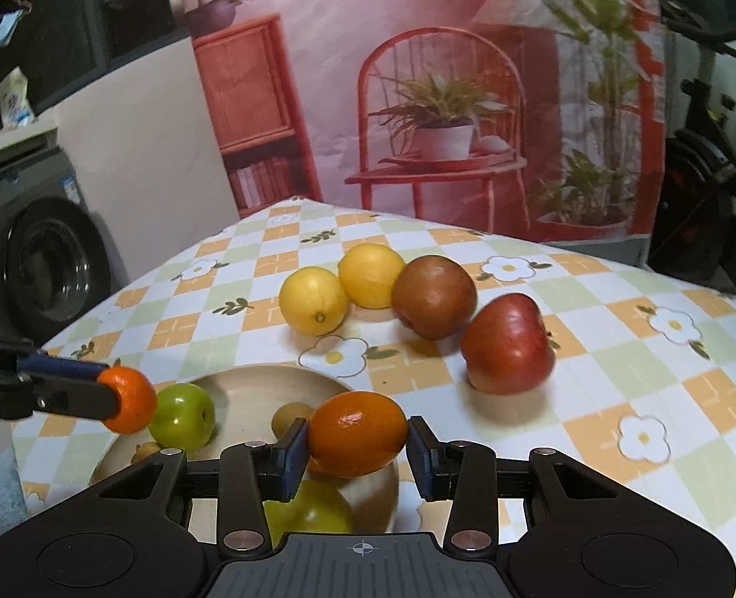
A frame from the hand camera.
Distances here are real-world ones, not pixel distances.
Going straight from point (71,270) to point (254,498) covers 55.1in.
For point (433,131) versus point (332,424), the deeper object is point (433,131).
The distance from the camera to point (256,245) is 21.0in.
From the viewpoint of this photo, point (71,270) is 41.1in away.
In this photo, of point (563,408) and point (254,498), the more distant one is point (563,408).
